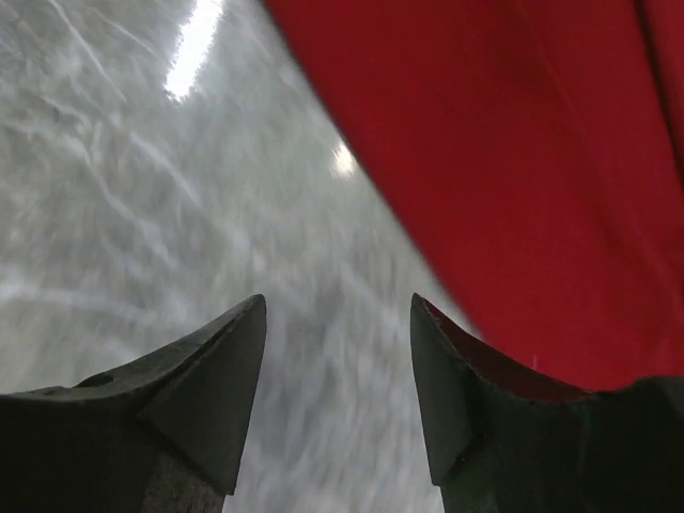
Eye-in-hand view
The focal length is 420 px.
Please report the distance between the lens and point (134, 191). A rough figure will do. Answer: 19 centimeters.
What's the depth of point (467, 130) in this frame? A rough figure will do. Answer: 21 centimeters.
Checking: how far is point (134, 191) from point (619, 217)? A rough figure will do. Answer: 26 centimeters.
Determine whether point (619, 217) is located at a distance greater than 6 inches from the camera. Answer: Yes.
